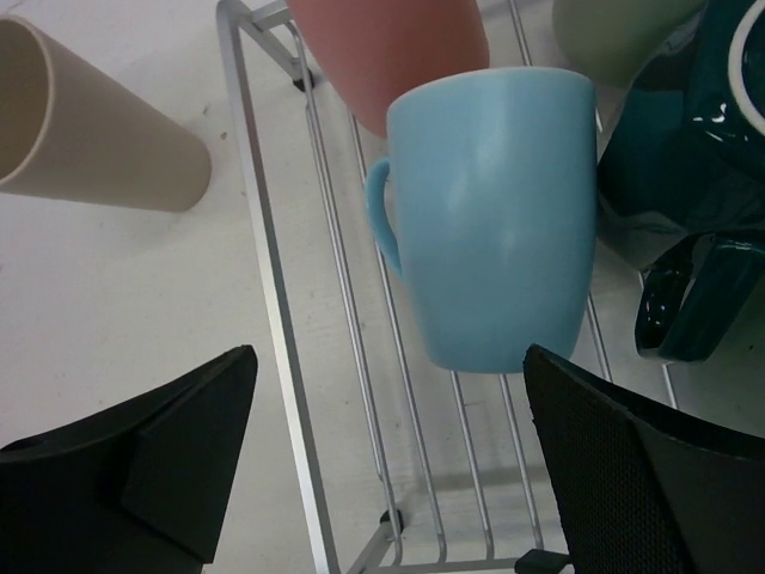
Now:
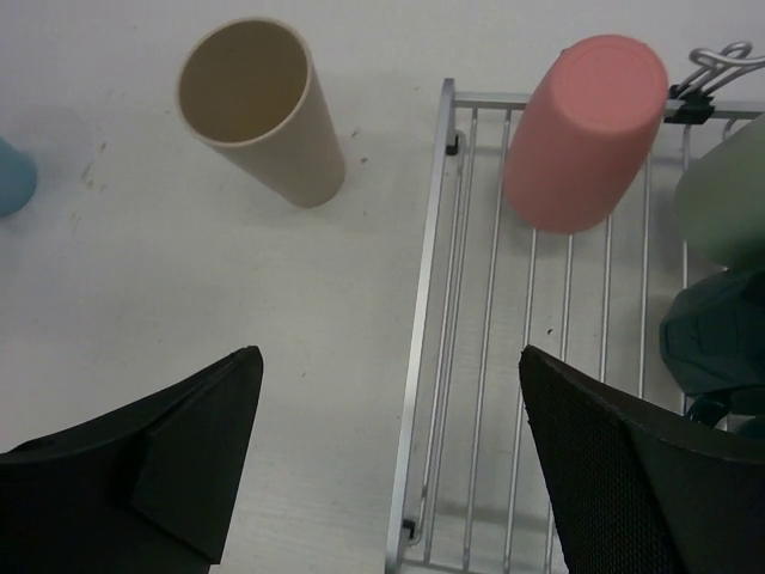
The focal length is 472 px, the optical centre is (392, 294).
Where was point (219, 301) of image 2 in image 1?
[139, 342]
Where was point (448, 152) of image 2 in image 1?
[301, 88]
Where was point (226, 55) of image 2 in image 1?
out of view
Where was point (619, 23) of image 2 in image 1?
out of view
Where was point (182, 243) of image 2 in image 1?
[87, 295]
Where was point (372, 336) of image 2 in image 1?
[292, 324]
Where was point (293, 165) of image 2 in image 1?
[110, 175]
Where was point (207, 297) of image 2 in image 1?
[127, 341]
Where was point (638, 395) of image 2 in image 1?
[602, 285]
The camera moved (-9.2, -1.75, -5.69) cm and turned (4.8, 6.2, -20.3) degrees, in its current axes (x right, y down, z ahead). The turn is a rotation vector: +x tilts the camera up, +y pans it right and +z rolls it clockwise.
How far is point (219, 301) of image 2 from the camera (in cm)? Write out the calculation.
Same point in image 1: (139, 342)
Lens distortion: small
With the camera's turn undone = (139, 342) rotated by (-4.8, -6.2, 20.3) degrees = (60, 279)
Disparity in x = 60 - 219 = -159 px
Pixels from centre = 60 - 392 = -332 px
Depth = (focal length × move right - pixels from centre × move ahead) / disparity = (472 × (-9.2) - (-332) × (-5.69)) / (-159) = (-4342.4 - 1889.08) / (-159) = -6231.48 / (-159) = 39.2 cm
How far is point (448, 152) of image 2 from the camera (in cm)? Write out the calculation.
Same point in image 1: (301, 88)
Lens distortion: small
With the camera's turn undone = (301, 88) rotated by (-4.8, -6.2, 20.3) degrees = (322, 103)
Disparity in x = 322 - 448 = -126 px
Pixels from centre = 322 - 392 = -70 px
Depth = (focal length × move right - pixels from centre × move ahead) / disparity = (472 × (-9.2) - (-70) × (-5.69)) / (-126) = (-4342.4 - 398.3) / (-126) = -4740.7 / (-126) = 37.6 cm
